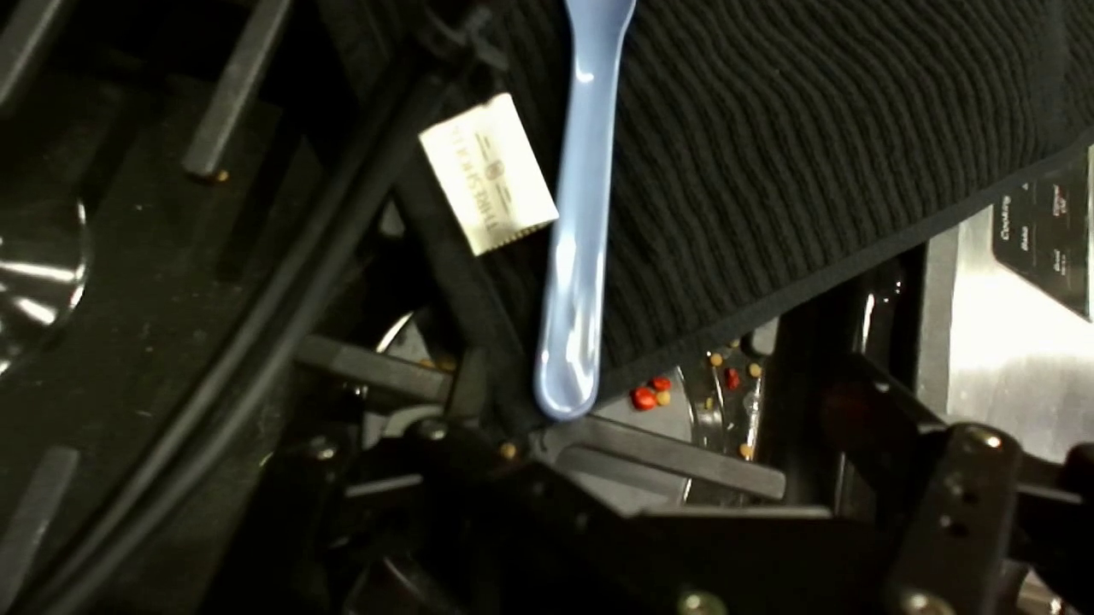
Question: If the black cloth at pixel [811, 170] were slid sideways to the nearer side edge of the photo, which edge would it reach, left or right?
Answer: right

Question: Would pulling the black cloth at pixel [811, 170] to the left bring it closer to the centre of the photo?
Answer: yes

